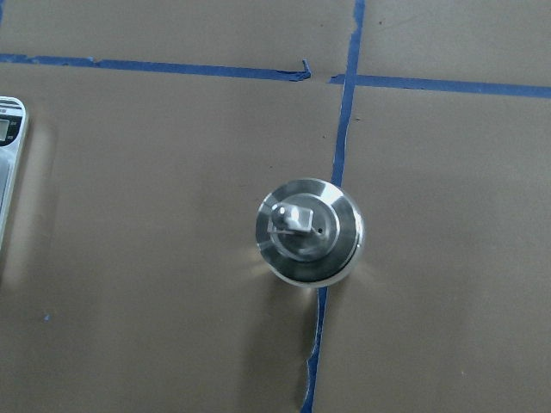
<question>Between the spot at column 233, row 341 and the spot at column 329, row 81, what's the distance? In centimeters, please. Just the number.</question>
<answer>25.5</answer>
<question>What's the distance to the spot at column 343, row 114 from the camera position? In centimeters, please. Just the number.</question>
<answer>36.9</answer>
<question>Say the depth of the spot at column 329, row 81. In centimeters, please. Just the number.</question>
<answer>37.5</answer>
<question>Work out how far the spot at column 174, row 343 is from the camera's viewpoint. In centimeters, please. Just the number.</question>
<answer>36.6</answer>
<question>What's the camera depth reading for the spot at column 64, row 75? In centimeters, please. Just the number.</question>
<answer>41.8</answer>
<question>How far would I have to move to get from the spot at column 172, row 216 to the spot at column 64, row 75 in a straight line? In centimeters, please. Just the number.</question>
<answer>19.6</answer>
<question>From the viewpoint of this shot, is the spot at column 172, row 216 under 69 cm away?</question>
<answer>yes</answer>
